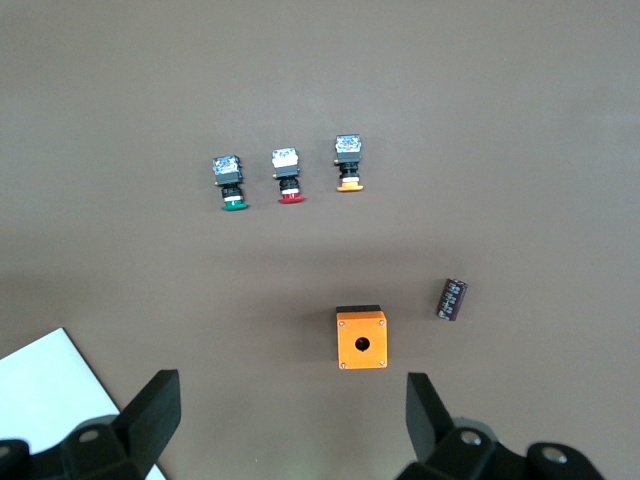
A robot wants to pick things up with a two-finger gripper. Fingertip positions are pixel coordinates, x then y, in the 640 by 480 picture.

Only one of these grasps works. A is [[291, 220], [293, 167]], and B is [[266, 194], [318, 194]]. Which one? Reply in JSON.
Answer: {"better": "B", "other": "finger_hits_object"}

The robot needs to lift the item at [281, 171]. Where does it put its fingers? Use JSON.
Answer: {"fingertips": [[269, 179], [306, 173]]}

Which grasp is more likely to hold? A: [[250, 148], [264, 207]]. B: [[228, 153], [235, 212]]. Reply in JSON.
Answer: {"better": "B", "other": "misses"}

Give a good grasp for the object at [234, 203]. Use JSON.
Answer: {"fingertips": [[213, 185], [250, 180]]}

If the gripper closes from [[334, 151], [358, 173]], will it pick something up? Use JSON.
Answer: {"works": false, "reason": "finger_hits_object"}

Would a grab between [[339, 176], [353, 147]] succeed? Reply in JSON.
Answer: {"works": false, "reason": "too_narrow"}

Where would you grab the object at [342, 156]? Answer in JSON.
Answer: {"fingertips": [[327, 165], [365, 161]]}

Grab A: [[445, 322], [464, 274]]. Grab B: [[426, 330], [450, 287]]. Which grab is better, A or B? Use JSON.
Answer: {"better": "A", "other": "finger_hits_object"}

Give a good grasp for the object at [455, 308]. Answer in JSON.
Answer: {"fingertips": [[435, 291], [463, 304]]}

